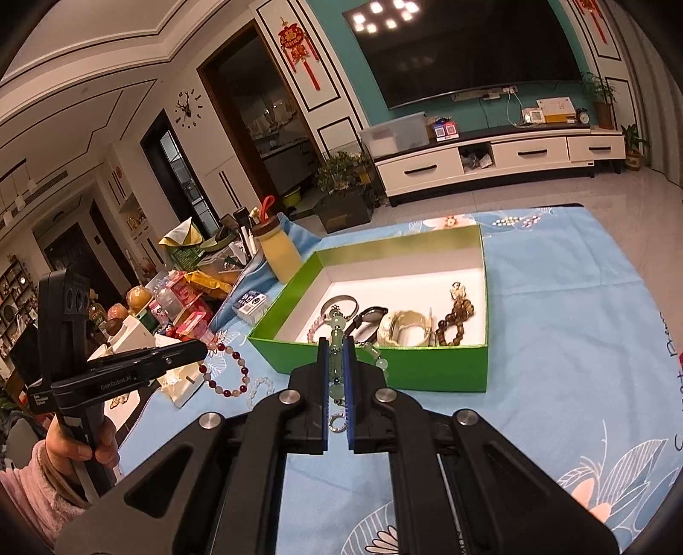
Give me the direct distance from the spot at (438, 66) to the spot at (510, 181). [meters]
0.989 m.
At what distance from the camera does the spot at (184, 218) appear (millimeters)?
3445 mm.
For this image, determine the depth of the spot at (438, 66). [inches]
52.6 in.
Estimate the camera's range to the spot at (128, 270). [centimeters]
379.0 cm.
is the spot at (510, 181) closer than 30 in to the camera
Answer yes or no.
No.
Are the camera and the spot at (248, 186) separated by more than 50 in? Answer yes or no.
Yes.
